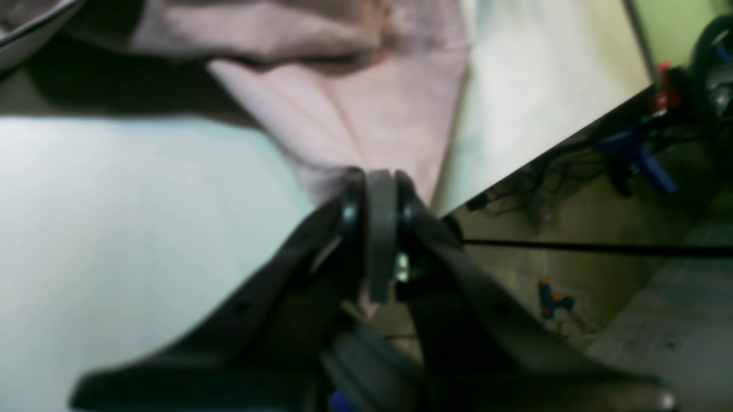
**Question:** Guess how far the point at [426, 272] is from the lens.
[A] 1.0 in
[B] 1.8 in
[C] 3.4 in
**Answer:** C

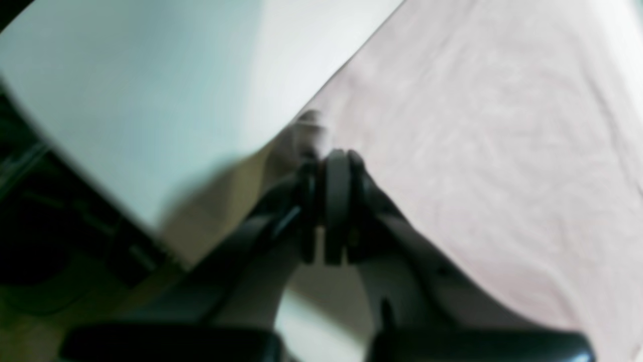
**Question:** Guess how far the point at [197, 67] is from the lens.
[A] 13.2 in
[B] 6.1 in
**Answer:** B

